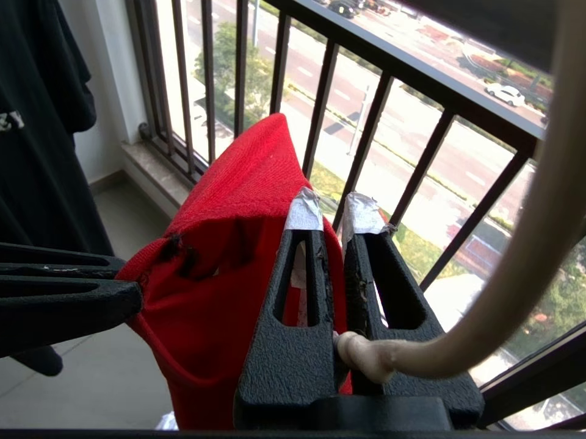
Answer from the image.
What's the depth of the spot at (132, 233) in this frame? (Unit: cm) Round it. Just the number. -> 167
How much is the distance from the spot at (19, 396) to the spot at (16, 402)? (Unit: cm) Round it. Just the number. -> 2
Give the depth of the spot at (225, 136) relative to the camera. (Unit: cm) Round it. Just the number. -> 137
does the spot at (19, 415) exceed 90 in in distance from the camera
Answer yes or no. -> No
